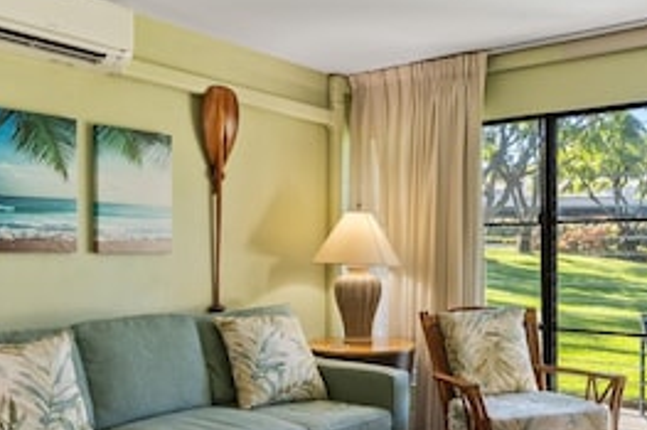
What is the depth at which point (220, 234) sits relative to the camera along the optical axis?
3861 millimetres

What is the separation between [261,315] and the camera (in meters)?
3.52

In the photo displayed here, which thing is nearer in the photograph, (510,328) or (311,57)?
(510,328)

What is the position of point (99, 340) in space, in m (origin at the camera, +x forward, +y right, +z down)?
(2.98, -0.95, 0.55)

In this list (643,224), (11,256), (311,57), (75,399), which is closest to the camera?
(75,399)

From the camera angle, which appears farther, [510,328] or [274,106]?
[274,106]

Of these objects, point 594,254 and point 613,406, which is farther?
point 594,254

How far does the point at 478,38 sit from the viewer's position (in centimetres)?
378

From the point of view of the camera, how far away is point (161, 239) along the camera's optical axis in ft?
11.7

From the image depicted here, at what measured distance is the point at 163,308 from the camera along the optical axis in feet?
11.8

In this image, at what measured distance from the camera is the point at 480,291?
3.94 meters

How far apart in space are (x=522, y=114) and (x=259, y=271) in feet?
5.92

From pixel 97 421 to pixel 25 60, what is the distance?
1.58m

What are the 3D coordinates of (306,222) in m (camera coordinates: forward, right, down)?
(4.42, -0.10, 0.06)

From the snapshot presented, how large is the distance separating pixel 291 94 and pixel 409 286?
1412 millimetres

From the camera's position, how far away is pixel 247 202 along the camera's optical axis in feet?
13.3

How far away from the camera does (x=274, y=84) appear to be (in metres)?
4.25

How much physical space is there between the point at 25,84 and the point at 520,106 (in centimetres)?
258

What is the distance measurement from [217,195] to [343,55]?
3.77ft

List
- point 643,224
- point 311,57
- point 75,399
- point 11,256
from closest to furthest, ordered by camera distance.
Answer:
point 75,399 → point 11,256 → point 643,224 → point 311,57

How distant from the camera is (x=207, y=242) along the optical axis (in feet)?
12.5

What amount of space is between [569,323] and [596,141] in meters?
1.05

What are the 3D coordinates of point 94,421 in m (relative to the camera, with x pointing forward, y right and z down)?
(2.80, -0.92, 0.85)
